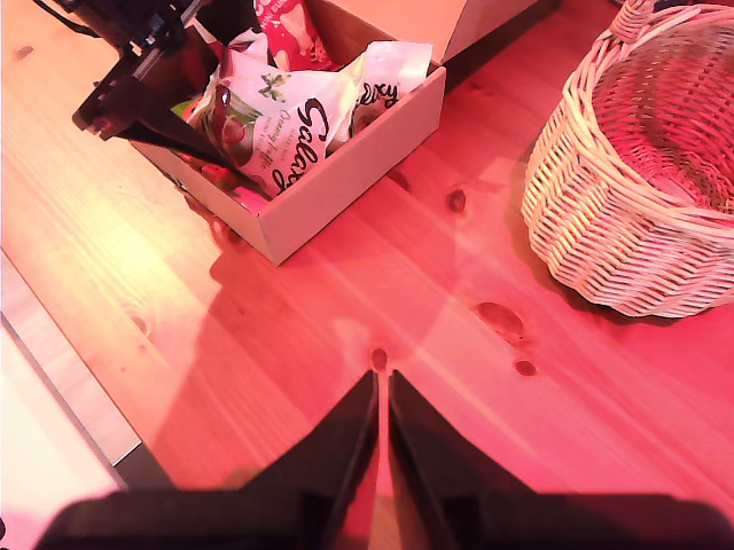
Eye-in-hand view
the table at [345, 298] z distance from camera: 0.394 metres.
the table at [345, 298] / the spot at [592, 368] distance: 0.183 metres.
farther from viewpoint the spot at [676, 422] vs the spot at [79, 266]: The spot at [79, 266].
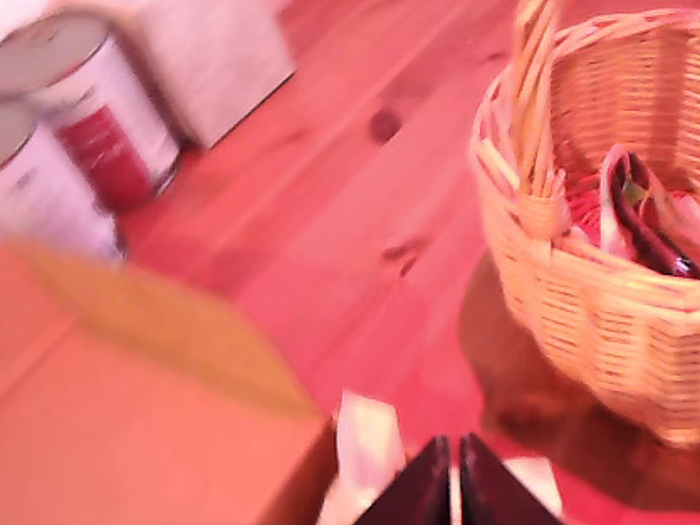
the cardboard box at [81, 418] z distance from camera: 0.406 metres.
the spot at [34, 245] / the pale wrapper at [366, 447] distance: 0.240 metres.
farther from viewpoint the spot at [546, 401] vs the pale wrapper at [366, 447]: The spot at [546, 401].
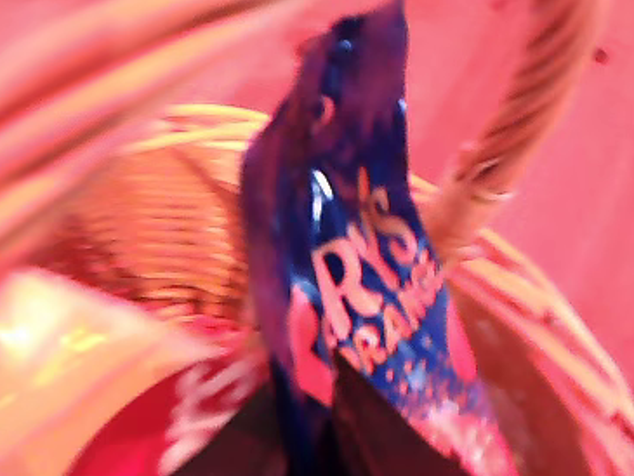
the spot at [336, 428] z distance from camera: 0.105 metres.
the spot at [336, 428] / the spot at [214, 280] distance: 0.213 metres.
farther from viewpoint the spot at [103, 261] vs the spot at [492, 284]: The spot at [103, 261].
